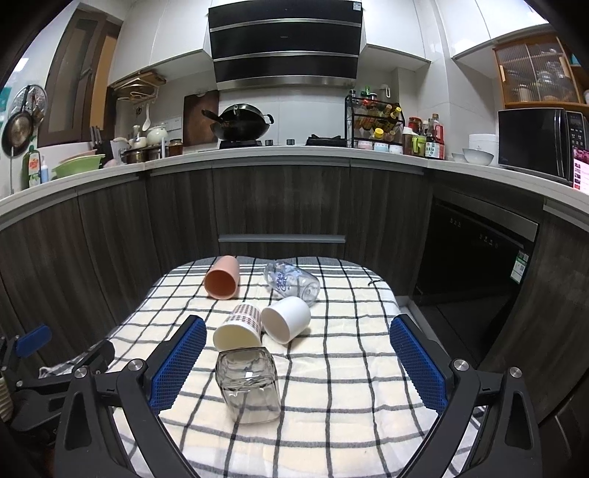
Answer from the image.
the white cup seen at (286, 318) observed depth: 0.34 metres.
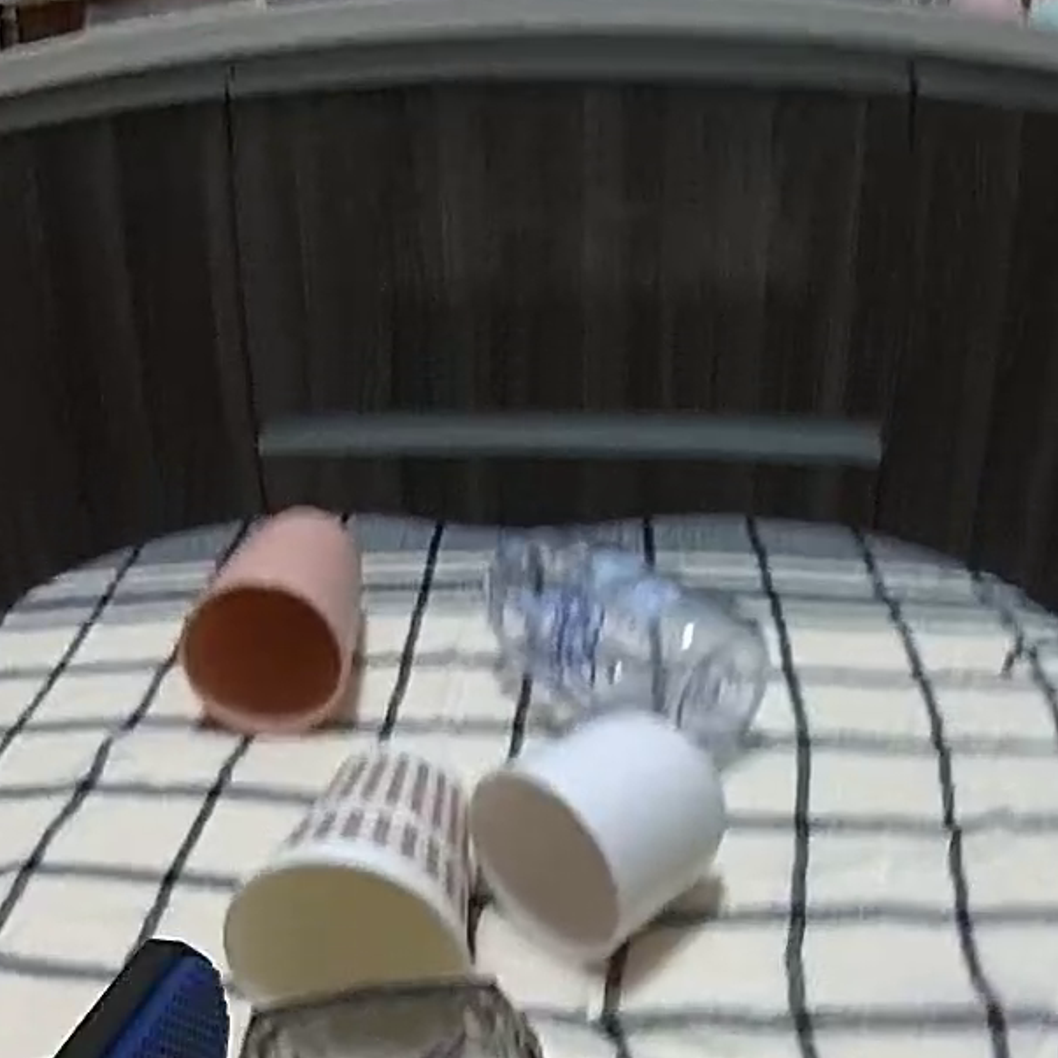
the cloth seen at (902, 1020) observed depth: 0.32 metres.
